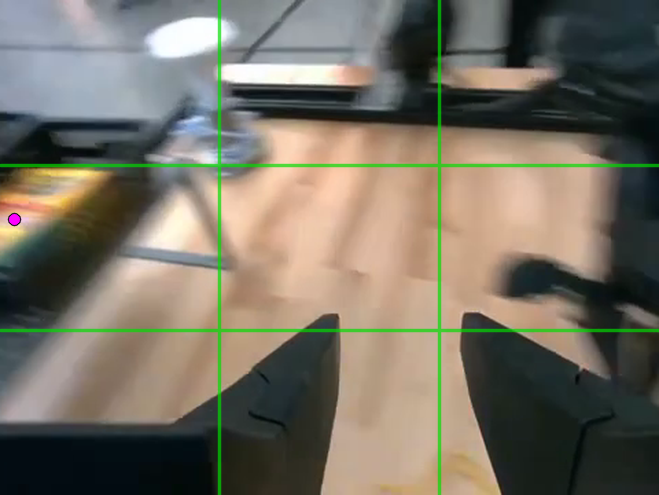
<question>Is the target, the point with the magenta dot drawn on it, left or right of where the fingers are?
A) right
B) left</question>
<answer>B</answer>
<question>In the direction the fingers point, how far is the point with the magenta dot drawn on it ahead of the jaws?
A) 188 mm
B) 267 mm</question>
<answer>A</answer>
